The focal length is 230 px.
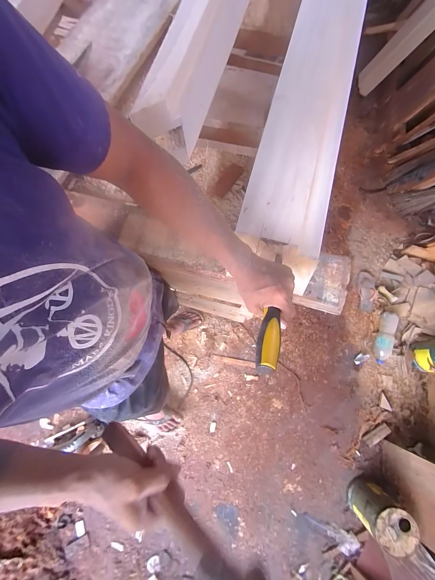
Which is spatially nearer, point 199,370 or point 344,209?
point 199,370

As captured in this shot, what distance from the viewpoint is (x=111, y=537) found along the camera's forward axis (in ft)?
3.413

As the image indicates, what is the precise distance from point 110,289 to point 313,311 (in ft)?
3.838

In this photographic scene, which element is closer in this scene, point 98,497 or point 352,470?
point 98,497

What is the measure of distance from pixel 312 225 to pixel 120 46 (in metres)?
0.719

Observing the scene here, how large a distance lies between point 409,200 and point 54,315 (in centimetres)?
187.0

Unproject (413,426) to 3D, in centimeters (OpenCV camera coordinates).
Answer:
(102.3, 71.1, 119.0)

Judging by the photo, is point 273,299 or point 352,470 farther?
point 352,470

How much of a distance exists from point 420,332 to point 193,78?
1.546m

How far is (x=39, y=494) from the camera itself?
0.275 metres

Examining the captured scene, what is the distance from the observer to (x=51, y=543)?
1.011 m

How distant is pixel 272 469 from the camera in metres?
1.123

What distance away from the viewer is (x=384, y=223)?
1.564 m

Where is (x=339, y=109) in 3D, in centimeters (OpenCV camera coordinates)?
(26.1, -38.7, 48.9)

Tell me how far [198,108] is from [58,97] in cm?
47.5

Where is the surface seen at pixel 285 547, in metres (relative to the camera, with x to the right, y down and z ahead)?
(0.317, 1.194, 1.056)

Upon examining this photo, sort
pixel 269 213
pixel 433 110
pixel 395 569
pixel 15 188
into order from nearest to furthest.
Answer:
pixel 15 188 → pixel 269 213 → pixel 395 569 → pixel 433 110

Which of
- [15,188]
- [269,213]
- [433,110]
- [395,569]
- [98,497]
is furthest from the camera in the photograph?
[433,110]

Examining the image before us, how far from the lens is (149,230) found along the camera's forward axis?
20.39 inches

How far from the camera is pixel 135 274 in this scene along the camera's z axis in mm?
373

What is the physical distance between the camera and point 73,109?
199mm

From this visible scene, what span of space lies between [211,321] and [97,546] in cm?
112.8

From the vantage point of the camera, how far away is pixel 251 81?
162.8 cm
